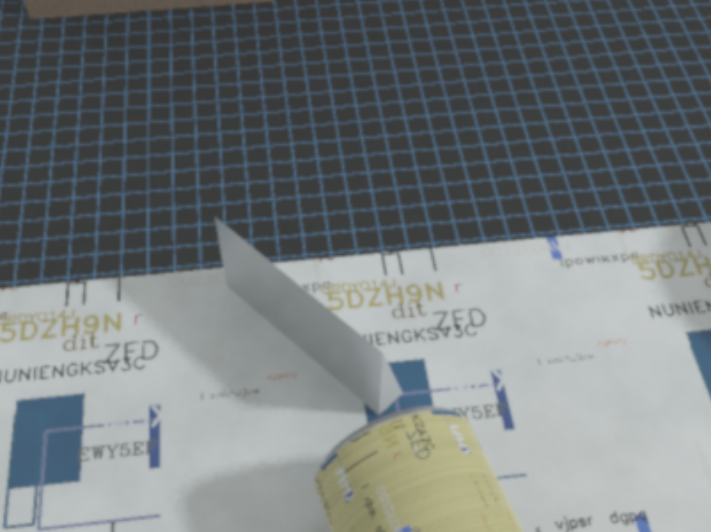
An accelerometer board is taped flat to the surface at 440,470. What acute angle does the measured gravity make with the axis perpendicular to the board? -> 12 degrees
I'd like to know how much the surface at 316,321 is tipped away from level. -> 90 degrees
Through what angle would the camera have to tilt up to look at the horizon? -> 53 degrees
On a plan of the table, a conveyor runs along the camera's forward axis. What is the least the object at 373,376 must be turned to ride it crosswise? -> 44 degrees
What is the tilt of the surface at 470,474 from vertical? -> 57 degrees
